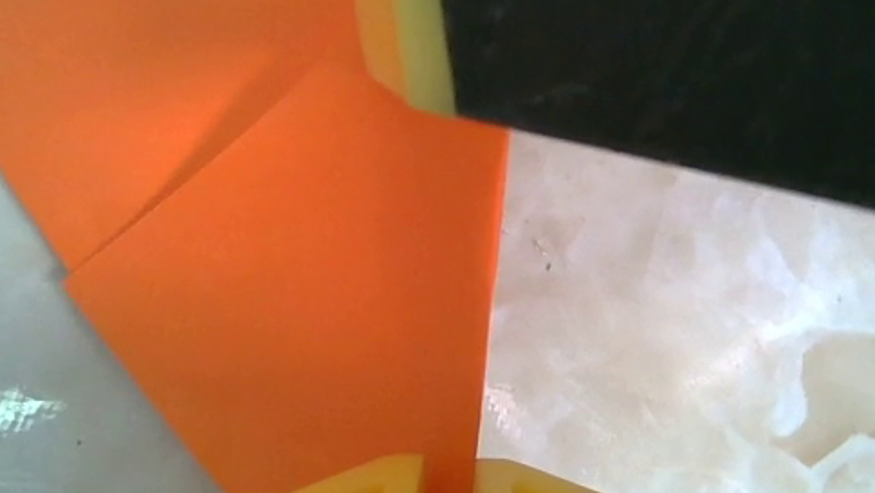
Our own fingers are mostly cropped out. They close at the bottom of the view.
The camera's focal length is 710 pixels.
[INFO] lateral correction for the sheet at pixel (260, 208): Left
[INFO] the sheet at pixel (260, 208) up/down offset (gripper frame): Up: 2.7 centimetres
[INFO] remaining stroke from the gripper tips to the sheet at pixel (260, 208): 3.2 centimetres
